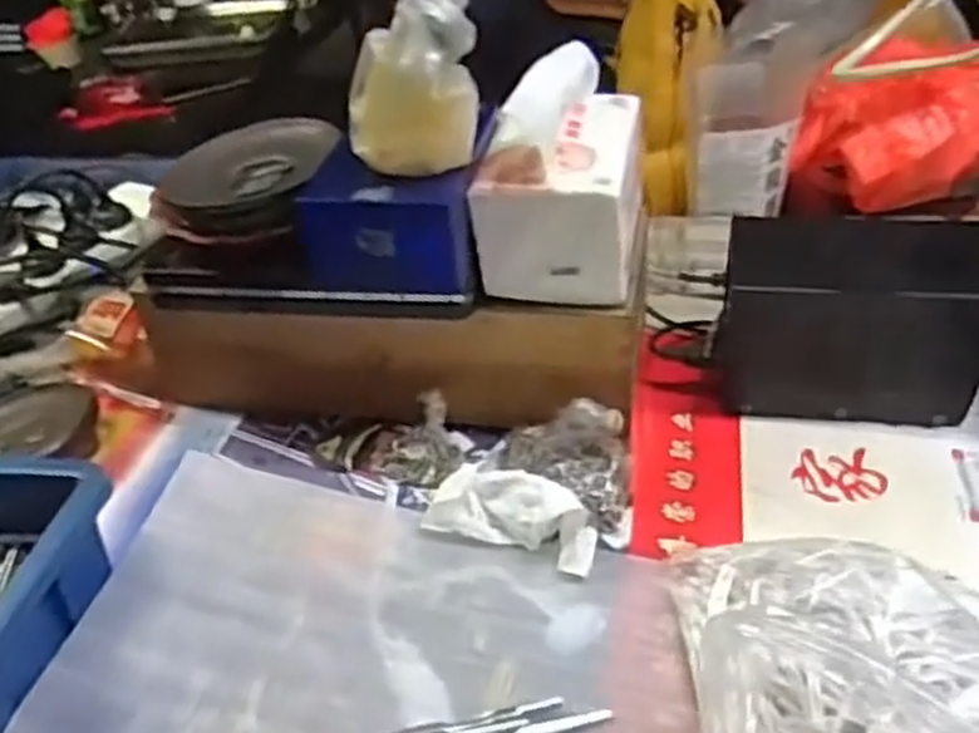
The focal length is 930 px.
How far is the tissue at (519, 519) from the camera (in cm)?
54.3
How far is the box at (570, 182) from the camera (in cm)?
57.6
